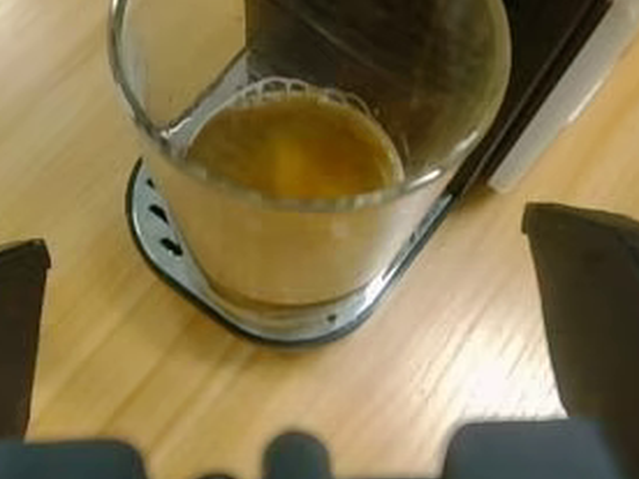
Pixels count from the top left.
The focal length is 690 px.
If you measured from the camera, how much farther would the spot at (522, 292) be than the spot at (165, 160) (millimeters)? Answer: 112 millimetres
If you measured from the camera, how much farther would the spot at (427, 341) be than the spot at (209, 251) (millimeters)? Answer: 68 millimetres
If you measured from the camera, how much farther would the spot at (339, 355) be than the spot at (628, 322) (millimeters)? Answer: 117 millimetres
please estimate depth for the spot at (195, 466)
In millimeters, please. Answer: 193 millimetres
